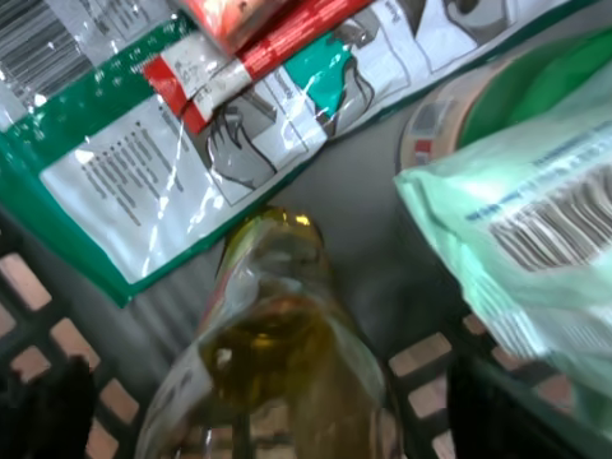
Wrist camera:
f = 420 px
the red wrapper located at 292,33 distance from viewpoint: 6.0 inches
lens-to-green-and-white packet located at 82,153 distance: 6.2 inches
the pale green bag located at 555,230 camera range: 3.0 inches
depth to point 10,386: 5.0 inches
